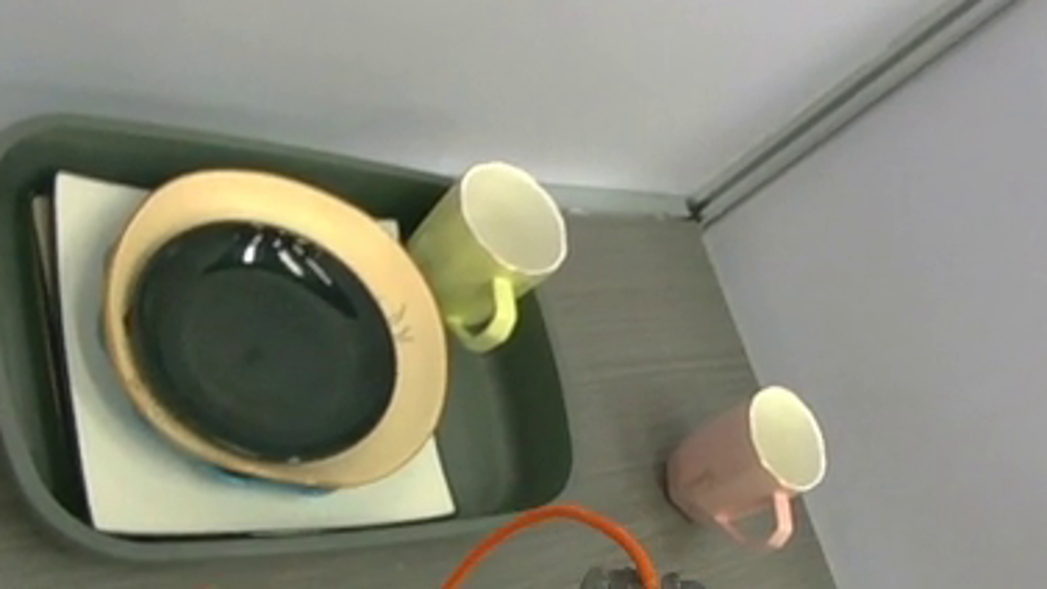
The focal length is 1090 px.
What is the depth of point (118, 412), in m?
0.570
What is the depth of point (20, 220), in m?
0.582
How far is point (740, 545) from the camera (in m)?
0.917
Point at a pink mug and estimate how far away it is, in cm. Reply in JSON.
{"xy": [740, 468], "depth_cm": 81.0}
